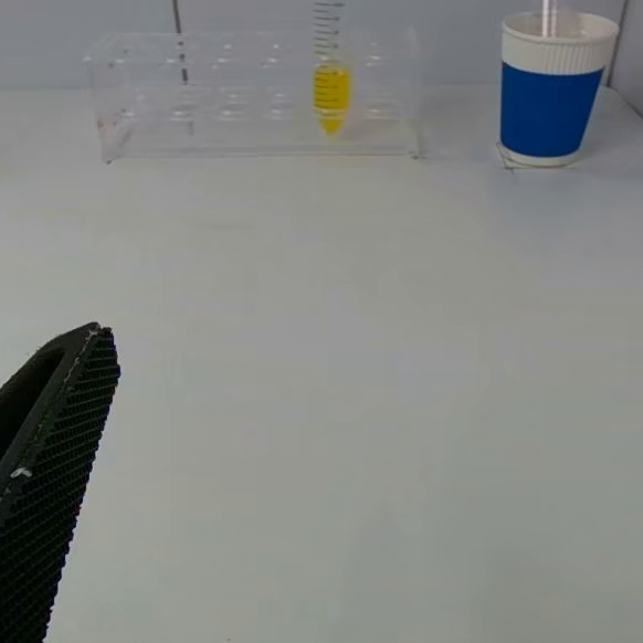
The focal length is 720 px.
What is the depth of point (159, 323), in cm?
37.3
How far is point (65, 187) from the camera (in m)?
0.504
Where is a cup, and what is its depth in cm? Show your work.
Position in the image: (556, 65)
Edge pixels: (557, 165), (560, 34)
Span in pixels = sqrt((560 - 557)^2 + (165 - 34)^2) = 131 px
Real span ≈ 9.0 cm
Distance = focal length * real span / span in pixels = 720 * 9.0 / 131 = 49.5 cm
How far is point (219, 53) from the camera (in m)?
0.659
